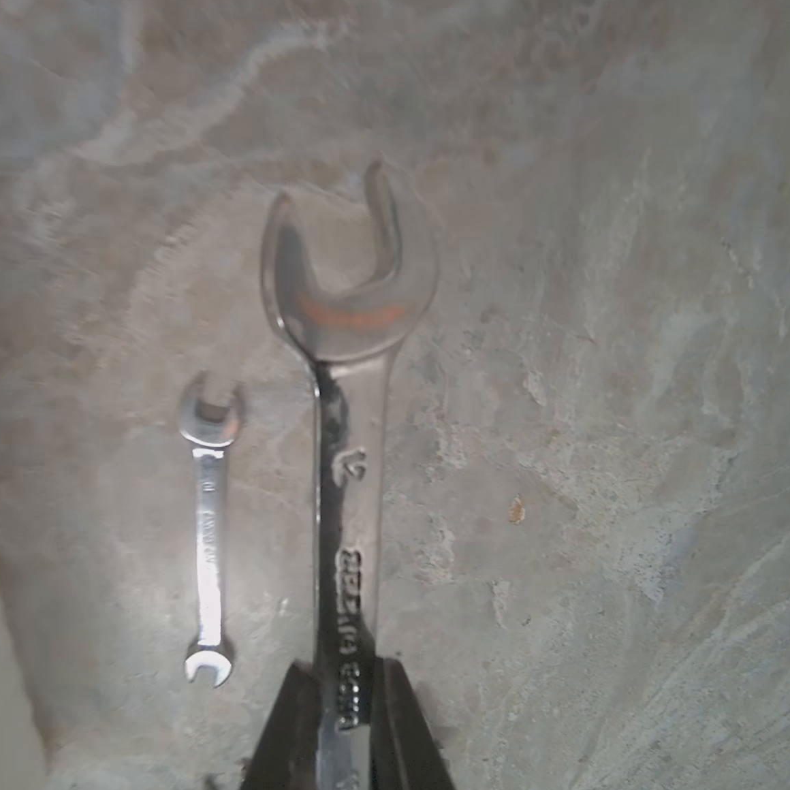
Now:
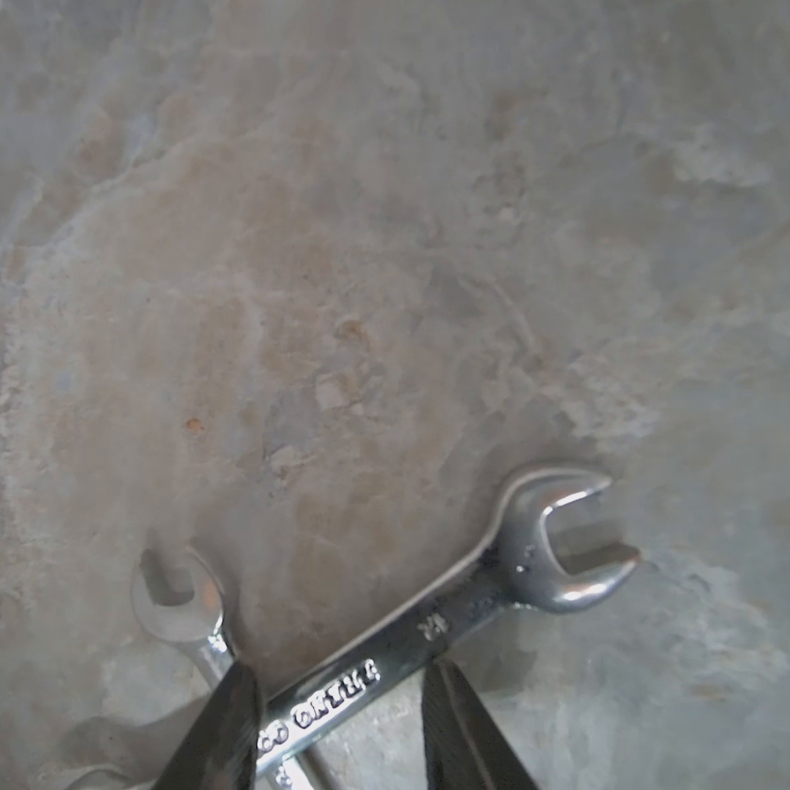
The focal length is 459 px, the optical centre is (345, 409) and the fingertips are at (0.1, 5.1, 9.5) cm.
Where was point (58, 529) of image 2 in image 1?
[156, 335]
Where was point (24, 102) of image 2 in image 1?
[300, 105]
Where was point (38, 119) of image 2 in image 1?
[301, 121]
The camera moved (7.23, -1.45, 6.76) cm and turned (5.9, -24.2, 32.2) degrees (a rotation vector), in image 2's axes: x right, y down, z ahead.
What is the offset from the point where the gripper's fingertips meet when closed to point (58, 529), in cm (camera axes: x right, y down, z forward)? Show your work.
Match in image 1: (156, 335)
Lens distortion: small
Without the rotation = (156, 335) rotated by (-5.9, 24.2, -32.2) degrees = (354, 437)
Disparity in x = 354 − 58 = 296 px
Pixels from centre = 354 − 345 = 9 px
Depth = (focal length × move right − pixels from centre × move ahead) / disparity = (459 × 7.23 − 9 × 6.76) / 296 = (3318.57 − 60.84) / 296 = 3257.73 / 296 = 11.0 cm
Right of the camera ≈ -6.9 cm
Down from the camera ≈ 2.7 cm
From the fingertips = (right, down, depth) − fingertips = (-6.9, 2.7, 11.0) − (0.1, 5.1, 9.5) = (-7.0, -2.4, 1.5) cm
If I closed now, would that point be between the fingertips? no
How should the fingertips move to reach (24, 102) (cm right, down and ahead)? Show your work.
Match in image 1: (300, 105)
Lens distortion: small
Without the rotation = (300, 105) rotated by (-5.9, 24.2, -32.2) degrees = (350, 186)
Disparity in x = 350 − 24 = 326 px
Pixels from centre = 350 − 345 = 5 px
Depth = (focal length × move right − pixels from centre × move ahead) / disparity = (459 × 7.23 − 5 × 6.76) / 326 = (3318.57 − 33.8) / 326 = 3284.77 / 326 = 10.1 cm
Right of the camera ≈ -7.1 cm
Down from the camera ≈ -6.3 cm
From the fingertips = (right, down, depth) − fingertips = (-7.1, -6.3, 10.1) − (0.1, 5.1, 9.5) = (-7.2, -11.4, 0.6) cm
If I closed now, would that point be between the fingertips? no
